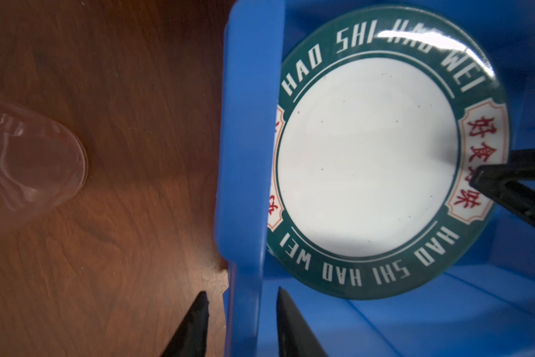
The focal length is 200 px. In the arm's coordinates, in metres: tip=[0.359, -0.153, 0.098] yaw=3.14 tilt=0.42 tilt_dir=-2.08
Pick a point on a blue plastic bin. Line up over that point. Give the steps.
Blue plastic bin: at (470, 314)
Where the gripper would land: (242, 301)
Error right in the image ~ 0.186 m
Error up in the image ~ -0.050 m
Image right, in the arm's axes = (cos(yaw), sin(yaw)) = (cos(3.14), sin(3.14)) = (-1.000, 0.002)
Image up, in the arm's axes = (-sin(yaw), cos(yaw)) = (-0.002, -1.000)
Move = error right * image right + error up * image up = 0.186 * (-1.000, 0.002) + (-0.050) * (-0.002, -1.000) = (-0.186, 0.050) m
Goal = tip + move = (0.359, -0.153) + (-0.186, 0.050) = (0.173, -0.103) m
Length of the move = sqrt((-0.186)**2 + 0.050**2) = 0.193 m
Lined up to begin with (within 0.02 m)? 0.193 >= 0.02, so no
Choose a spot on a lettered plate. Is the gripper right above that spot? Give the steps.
Lettered plate: at (392, 116)
Where the gripper would land: (242, 301)
Error right in the image ~ 0.132 m
Error up in the image ~ 0.094 m
Image right, in the arm's axes = (cos(yaw), sin(yaw)) = (cos(3.14), sin(3.14)) = (-1.000, 0.002)
Image up, in the arm's axes = (-sin(yaw), cos(yaw)) = (-0.002, -1.000)
Move = error right * image right + error up * image up = 0.132 * (-1.000, 0.002) + 0.094 * (-0.002, -1.000) = (-0.132, -0.094) m
Goal = tip + move = (0.359, -0.153) + (-0.132, -0.094) = (0.227, -0.247) m
Length of the move = sqrt((-0.132)**2 + (-0.094)**2) = 0.162 m
Lined up (within 0.02 m)? 0.162 >= 0.02, so no
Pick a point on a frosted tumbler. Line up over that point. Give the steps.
Frosted tumbler: at (25, 159)
Where the gripper would land: (242, 301)
Error right in the image ~ -0.136 m
Error up in the image ~ 0.064 m
Image right, in the arm's axes = (cos(yaw), sin(yaw)) = (cos(3.14), sin(3.14)) = (-1.000, 0.002)
Image up, in the arm's axes = (-sin(yaw), cos(yaw)) = (-0.002, -1.000)
Move = error right * image right + error up * image up = -0.136 * (-1.000, 0.002) + 0.064 * (-0.002, -1.000) = (0.136, -0.064) m
Goal = tip + move = (0.359, -0.153) + (0.136, -0.064) = (0.495, -0.217) m
Length of the move = sqrt(0.136**2 + (-0.064)**2) = 0.150 m
Lined up to begin with (within 0.02 m)? 0.150 >= 0.02, so no
